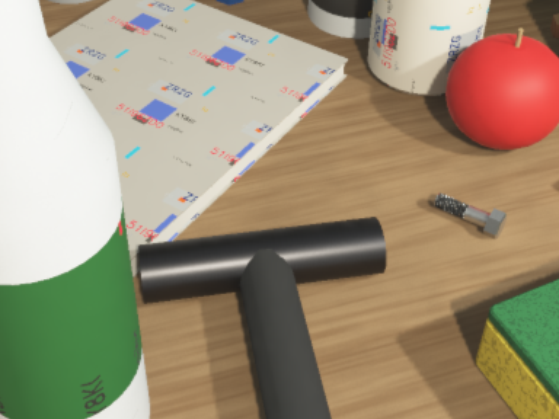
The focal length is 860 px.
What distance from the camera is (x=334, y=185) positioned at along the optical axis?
17.81 inches

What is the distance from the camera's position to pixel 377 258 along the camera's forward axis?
15.41 inches

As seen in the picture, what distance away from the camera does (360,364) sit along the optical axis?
1.222 ft

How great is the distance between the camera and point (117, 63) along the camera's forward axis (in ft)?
1.660

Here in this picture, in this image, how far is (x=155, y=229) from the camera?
40.9 cm

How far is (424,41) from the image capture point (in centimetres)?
47.7

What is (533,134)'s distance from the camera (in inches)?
17.61

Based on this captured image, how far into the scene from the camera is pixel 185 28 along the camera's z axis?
535mm

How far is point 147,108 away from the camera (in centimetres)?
47.5
